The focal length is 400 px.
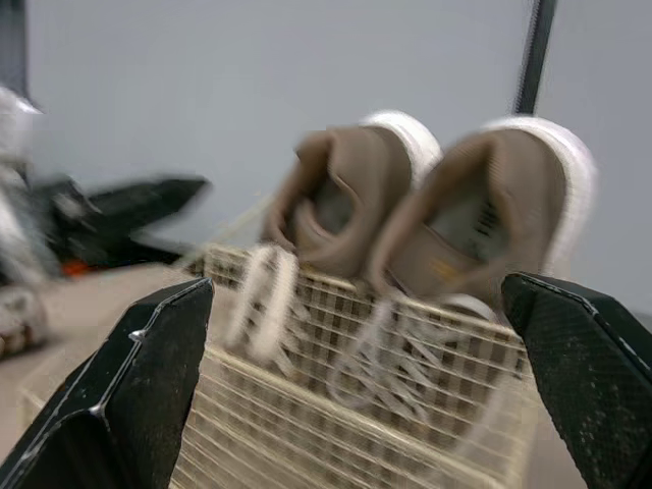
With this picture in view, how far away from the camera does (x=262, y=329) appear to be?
0.785ft

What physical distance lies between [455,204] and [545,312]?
161mm

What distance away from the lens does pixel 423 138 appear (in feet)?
0.94

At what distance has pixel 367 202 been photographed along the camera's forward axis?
24.3cm

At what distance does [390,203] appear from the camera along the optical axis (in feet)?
0.81

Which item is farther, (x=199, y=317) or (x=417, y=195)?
(x=417, y=195)

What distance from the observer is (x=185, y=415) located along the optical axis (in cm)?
8.1

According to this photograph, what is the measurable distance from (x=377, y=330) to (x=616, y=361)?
0.570 feet

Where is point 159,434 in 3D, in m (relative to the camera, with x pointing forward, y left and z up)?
(0.069, 0.029, -0.032)

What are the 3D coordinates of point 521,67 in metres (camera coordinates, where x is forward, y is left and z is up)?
(0.678, -0.337, 0.312)

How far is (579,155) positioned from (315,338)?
19.1cm

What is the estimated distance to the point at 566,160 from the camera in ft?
0.71

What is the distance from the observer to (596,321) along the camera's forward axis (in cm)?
6.8

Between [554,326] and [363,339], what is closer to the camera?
[554,326]

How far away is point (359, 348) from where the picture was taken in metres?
0.24

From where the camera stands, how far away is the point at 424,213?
227 millimetres

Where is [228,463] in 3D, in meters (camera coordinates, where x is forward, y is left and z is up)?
(0.315, 0.078, -0.171)

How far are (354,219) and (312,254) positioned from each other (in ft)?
0.12

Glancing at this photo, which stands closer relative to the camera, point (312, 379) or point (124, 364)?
point (124, 364)

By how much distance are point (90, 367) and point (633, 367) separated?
8.4 centimetres

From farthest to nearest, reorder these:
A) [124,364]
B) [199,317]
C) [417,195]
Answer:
1. [417,195]
2. [199,317]
3. [124,364]

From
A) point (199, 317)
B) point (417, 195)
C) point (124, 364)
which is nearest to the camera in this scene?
point (124, 364)

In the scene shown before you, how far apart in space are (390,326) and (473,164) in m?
0.10
